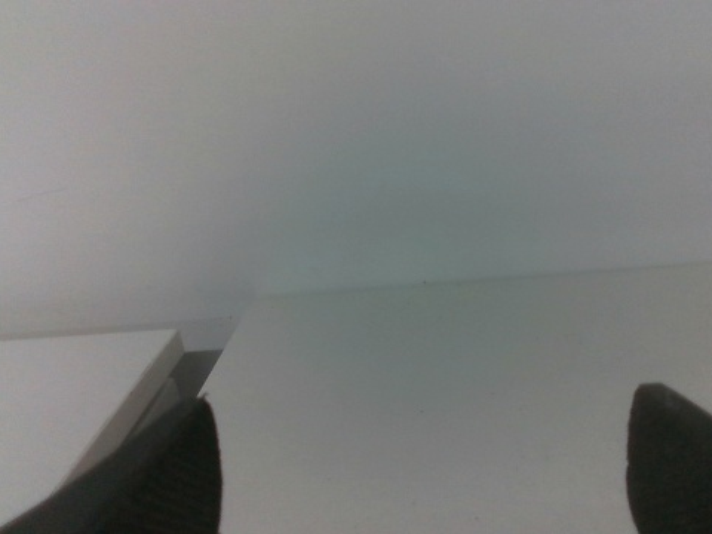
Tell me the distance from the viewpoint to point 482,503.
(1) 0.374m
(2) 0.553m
1
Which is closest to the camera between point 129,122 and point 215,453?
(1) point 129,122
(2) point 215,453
2
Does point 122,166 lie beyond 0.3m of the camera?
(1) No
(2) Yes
2
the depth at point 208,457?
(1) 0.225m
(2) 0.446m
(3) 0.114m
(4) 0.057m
3
